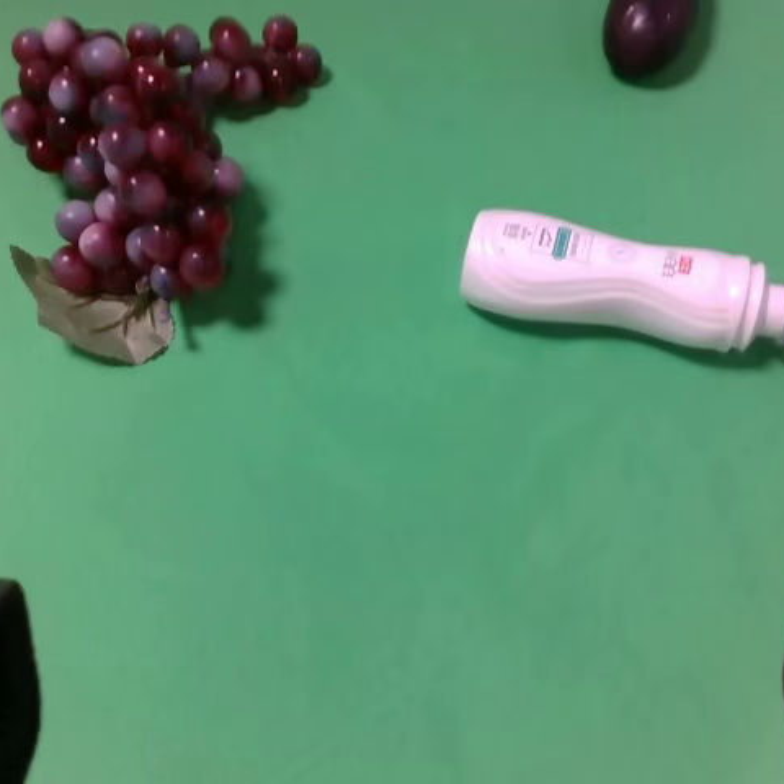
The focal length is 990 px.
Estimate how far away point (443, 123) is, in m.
0.437
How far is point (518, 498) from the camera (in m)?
0.351
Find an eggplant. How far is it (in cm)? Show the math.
Pixel: (649, 30)
Edge pixels: (603, 40), (685, 40)
Apparent size = 685 - 603 = 82 px
Actual size ~ 3.5 cm
Distance from the camera = focal length * actual size / apparent size = 990 * 3.5 / 82 = 42.3 cm
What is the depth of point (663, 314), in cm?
35.8
